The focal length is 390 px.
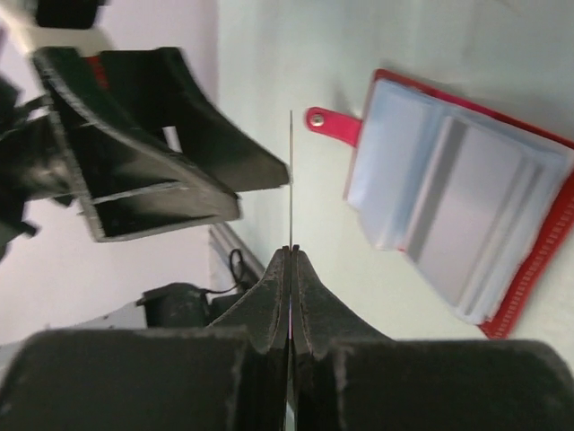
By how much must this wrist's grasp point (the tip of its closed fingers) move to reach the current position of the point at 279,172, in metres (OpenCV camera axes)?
(-0.006, -0.043, 0.088)

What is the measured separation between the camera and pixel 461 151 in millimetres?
190

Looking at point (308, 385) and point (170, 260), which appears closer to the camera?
point (308, 385)

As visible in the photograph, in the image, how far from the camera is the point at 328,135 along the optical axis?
12.38 inches

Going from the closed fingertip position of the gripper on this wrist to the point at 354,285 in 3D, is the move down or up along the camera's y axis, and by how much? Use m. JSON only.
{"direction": "down", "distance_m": 0.041}

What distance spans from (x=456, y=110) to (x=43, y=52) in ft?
0.669

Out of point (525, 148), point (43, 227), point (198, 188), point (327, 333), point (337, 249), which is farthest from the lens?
point (43, 227)

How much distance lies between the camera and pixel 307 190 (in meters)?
0.385

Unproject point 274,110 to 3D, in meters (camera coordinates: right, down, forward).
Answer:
(-0.014, -0.119, 0.439)

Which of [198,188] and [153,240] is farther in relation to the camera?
[153,240]

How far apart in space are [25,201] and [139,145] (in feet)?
0.492

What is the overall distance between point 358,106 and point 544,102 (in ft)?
0.475

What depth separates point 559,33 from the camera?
159 millimetres

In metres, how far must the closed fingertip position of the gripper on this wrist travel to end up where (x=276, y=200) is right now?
0.312

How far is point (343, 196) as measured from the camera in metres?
0.315

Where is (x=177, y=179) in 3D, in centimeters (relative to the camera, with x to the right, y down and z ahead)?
(-5.4, -1.8, 19.2)

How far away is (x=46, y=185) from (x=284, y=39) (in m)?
0.268

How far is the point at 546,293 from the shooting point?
172 mm

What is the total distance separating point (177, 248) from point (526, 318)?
67.7cm

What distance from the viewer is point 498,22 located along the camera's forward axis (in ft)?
0.601

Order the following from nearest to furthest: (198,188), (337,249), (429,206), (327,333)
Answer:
(327,333), (198,188), (429,206), (337,249)

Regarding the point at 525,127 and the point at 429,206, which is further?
the point at 429,206

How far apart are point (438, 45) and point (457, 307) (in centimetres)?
14.6

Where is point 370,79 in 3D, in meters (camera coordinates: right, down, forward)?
(0.060, -0.097, 0.275)

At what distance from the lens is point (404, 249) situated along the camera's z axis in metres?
0.238

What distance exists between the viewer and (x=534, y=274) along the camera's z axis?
0.170 m

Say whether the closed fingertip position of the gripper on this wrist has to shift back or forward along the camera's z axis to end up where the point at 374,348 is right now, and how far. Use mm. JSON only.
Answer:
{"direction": "back", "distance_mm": 118}
